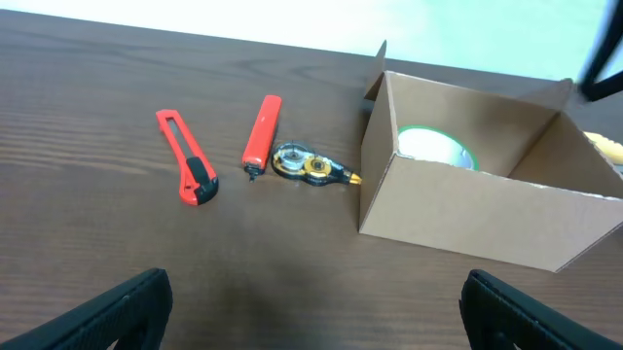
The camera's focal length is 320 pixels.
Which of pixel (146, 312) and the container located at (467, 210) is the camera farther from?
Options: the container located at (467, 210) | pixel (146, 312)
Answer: the container located at (467, 210)
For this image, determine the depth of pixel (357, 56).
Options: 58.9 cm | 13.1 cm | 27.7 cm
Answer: 58.9 cm
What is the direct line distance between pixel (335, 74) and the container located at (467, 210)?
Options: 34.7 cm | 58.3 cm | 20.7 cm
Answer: 34.7 cm
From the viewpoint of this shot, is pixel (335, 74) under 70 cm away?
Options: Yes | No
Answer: Yes
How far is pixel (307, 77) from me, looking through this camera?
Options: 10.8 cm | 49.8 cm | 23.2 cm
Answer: 49.8 cm
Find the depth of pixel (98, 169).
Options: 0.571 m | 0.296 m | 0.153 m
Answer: 0.296 m
